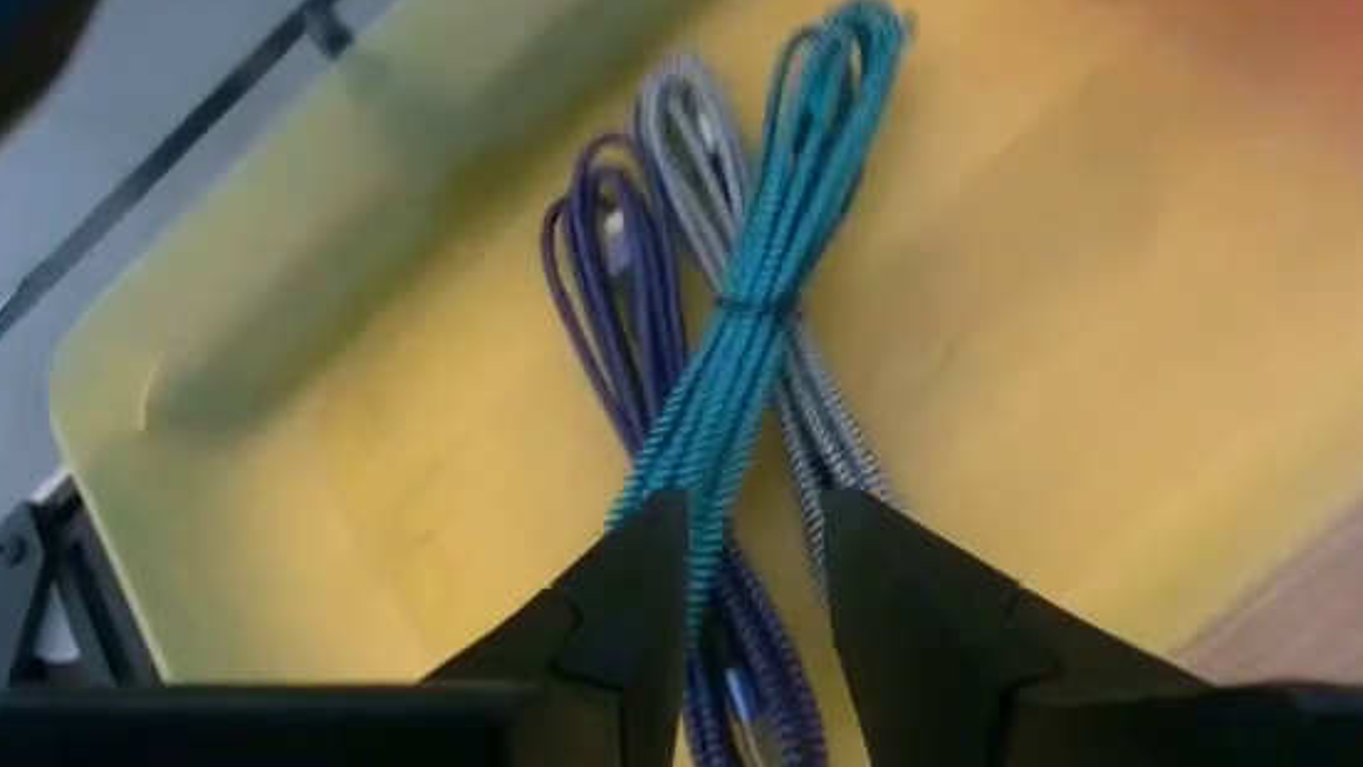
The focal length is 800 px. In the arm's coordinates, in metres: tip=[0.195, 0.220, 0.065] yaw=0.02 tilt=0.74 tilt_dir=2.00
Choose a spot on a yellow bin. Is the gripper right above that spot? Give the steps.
Yellow bin: pixel (1102, 308)
Where the gripper would land: (851, 575)
Gap right in the picture ≈ 0.057 m
Gap up in the picture ≈ 0.054 m
Picture right, in the arm's axes = (cos(yaw), sin(yaw)) = (cos(0.02), sin(0.02)) = (1.000, 0.020)
Picture up, in the arm's axes = (-sin(yaw), cos(yaw)) = (-0.020, 1.000)
Move = gap right × picture right + gap up × picture up = 0.057 × (1.000, 0.020) + 0.054 × (-0.020, 1.000) = (0.056, 0.055) m
New position = tip + move = (0.195, 0.220) + (0.056, 0.055) = (0.251, 0.275) m
Distance to move = √(0.056² + 0.055²) = 0.078 m
Lined up (within 0.02 m)? 0.078 ≥ 0.02, so no
